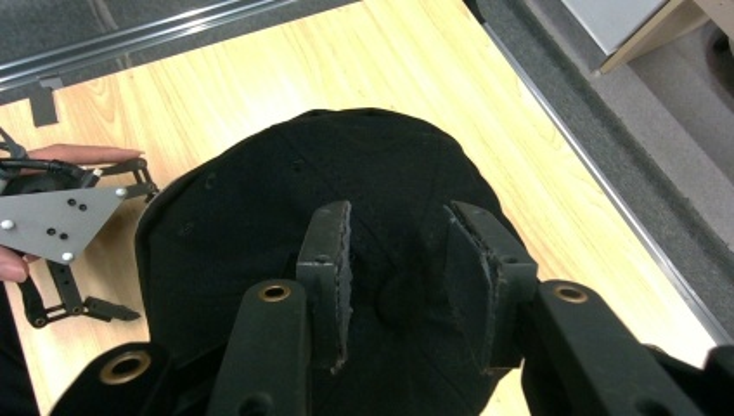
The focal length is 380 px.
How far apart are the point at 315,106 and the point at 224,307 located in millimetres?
347

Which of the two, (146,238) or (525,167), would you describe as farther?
(525,167)

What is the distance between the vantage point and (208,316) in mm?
128

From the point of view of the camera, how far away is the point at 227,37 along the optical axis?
48.61 inches

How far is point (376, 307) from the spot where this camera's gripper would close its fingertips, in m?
0.027

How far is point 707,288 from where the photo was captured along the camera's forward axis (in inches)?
44.45

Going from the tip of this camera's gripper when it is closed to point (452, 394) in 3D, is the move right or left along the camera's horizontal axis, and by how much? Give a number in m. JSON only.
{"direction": "right", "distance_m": 0.024}

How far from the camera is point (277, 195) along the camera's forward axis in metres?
0.137

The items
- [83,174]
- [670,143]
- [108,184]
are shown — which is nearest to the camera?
[83,174]

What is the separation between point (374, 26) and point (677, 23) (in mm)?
1341

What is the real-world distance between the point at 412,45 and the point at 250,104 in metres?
0.223

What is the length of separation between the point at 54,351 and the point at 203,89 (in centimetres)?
29.0

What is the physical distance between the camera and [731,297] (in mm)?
1128

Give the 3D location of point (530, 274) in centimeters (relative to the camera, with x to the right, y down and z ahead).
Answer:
(3.2, 1.3, 7.2)

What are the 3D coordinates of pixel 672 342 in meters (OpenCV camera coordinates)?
(0.327, 0.142, 0.397)

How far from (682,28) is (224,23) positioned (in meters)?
1.632

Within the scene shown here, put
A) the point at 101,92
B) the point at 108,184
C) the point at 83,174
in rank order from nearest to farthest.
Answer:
1. the point at 83,174
2. the point at 108,184
3. the point at 101,92

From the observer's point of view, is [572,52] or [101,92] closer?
[101,92]

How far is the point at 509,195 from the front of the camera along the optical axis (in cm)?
43.1

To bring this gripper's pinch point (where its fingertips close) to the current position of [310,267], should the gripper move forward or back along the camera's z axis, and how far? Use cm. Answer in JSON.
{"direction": "back", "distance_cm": 3.8}

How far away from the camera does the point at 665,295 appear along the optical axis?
414 millimetres

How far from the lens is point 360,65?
46.6 cm

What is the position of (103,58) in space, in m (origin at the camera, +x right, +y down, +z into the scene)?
(-0.797, -0.458, 1.131)

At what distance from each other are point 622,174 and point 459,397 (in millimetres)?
1366

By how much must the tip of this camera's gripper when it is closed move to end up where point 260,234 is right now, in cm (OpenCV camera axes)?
(-4.6, 0.1, 2.0)

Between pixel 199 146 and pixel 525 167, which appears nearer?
pixel 199 146

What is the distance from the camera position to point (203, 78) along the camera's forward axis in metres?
0.430
